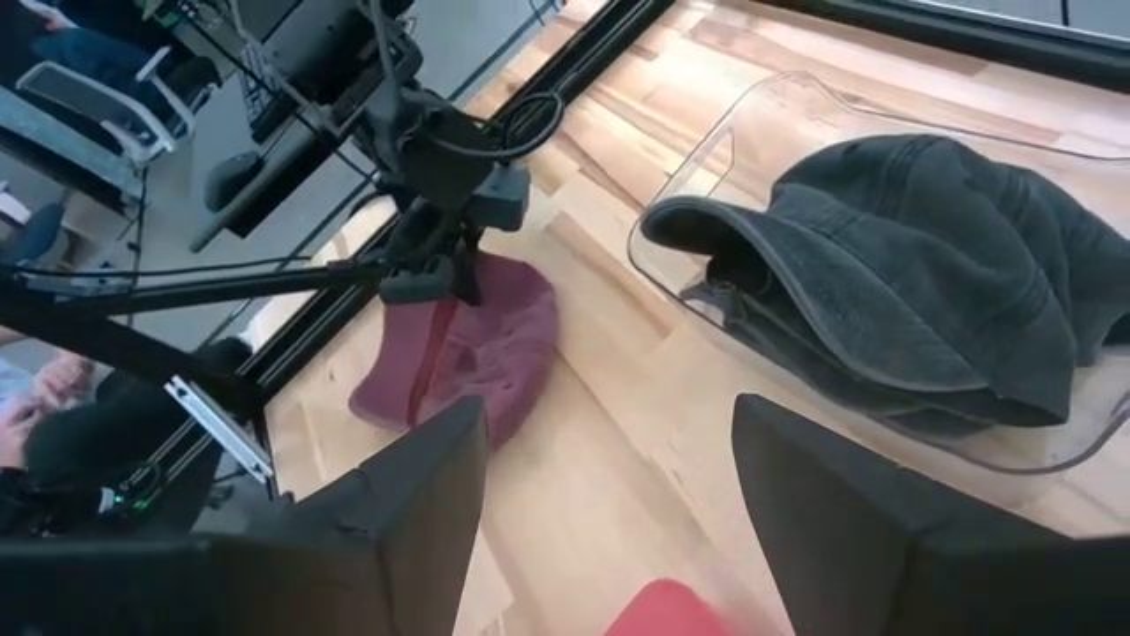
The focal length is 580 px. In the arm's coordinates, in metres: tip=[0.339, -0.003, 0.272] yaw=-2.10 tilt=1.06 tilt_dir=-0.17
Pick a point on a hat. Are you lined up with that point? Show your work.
Hat: pixel (461, 350)
Spot straight below the gripper: (853, 609)
Gap right in the image ≈ -0.269 m
Gap up in the image ≈ 0.228 m
Image right, in the arm's axes = (cos(yaw), sin(yaw)) = (cos(-2.10), sin(-2.10)) = (-0.505, -0.863)
Image up, in the arm's axes = (-sin(yaw), cos(yaw)) = (0.863, -0.505)
Move = gap right × image right + gap up × image up = -0.269 × (-0.505, -0.863) + 0.228 × (0.863, -0.505) = (0.333, 0.117) m
Target = tip + move = (0.339, -0.003) + (0.333, 0.117) = (0.672, 0.114) m
Length of the move = √(0.333² + 0.117²) = 0.353 m
Lined up (within 0.02 m)? 0.353 ≥ 0.02, so no
